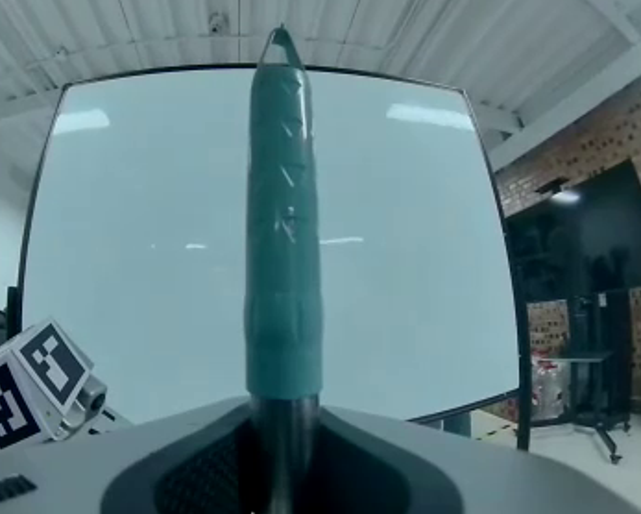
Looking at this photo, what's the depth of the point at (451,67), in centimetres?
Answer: Around 187.7cm.
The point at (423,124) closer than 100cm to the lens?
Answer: yes
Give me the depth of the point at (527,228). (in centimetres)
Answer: The camera is 181.7cm from the point at (527,228).
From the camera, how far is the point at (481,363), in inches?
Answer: About 22.9in.
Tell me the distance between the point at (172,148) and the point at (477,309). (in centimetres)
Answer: My estimate is 76.1cm.
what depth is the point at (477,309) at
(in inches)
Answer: About 23.7in from the camera.
